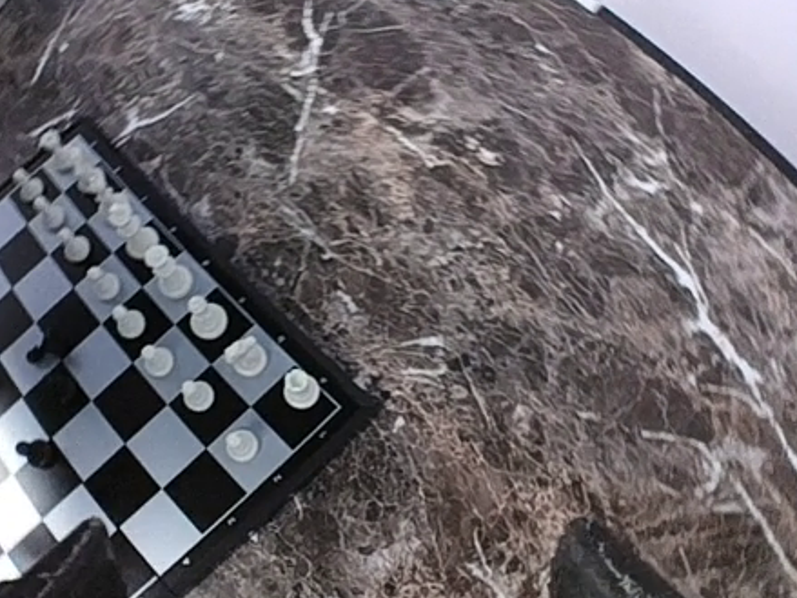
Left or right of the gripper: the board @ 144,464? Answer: Left.
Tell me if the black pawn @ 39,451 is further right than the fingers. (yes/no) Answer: No.
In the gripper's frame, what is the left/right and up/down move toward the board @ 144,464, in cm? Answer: Left: 10.0 cm, then down: 14.4 cm.
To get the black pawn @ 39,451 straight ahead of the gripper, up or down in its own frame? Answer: Down.
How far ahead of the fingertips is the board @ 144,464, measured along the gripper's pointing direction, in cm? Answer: Around 15.7 cm.
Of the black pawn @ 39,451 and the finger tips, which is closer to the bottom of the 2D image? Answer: The finger tips.
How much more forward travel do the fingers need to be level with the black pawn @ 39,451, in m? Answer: Around 0.155 m.
